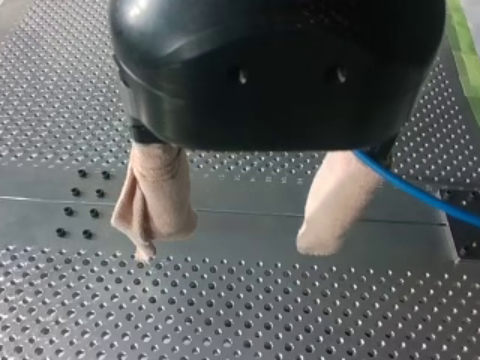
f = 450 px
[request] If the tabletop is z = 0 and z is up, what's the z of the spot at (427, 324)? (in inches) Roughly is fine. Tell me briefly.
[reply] Its height is 0 inches.
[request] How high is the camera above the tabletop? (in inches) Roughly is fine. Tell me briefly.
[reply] It's 17 inches up.
